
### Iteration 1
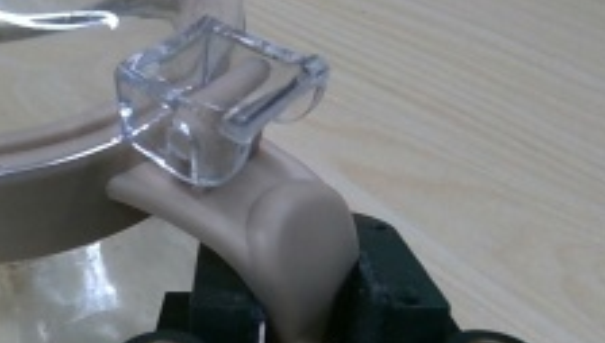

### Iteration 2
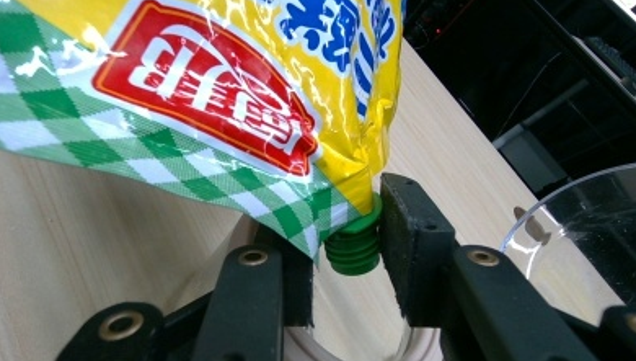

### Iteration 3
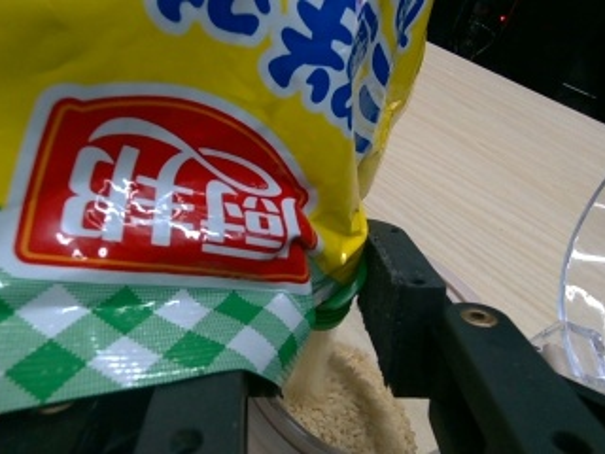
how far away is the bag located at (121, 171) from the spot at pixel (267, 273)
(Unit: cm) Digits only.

2.8

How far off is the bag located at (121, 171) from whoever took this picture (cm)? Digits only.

6.0

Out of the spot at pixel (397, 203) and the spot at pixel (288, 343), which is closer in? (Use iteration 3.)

spot at pixel (288, 343)

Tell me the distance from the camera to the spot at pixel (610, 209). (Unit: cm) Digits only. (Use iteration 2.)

11.8

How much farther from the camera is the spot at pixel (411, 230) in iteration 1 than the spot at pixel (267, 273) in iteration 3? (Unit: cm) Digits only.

12.5

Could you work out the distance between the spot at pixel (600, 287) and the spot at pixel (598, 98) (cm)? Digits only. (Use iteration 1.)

10.4

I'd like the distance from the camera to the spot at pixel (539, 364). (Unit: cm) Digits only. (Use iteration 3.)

6.4

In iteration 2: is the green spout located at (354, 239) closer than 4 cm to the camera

No

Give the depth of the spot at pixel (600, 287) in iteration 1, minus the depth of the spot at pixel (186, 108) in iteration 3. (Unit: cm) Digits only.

12.7

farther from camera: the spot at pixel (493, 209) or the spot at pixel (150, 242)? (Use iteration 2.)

spot at pixel (493, 209)

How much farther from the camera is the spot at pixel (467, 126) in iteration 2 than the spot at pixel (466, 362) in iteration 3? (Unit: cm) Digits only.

43.9

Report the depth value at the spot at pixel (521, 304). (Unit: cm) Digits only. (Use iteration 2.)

6.0

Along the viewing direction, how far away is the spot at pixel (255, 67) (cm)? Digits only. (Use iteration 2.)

6.5

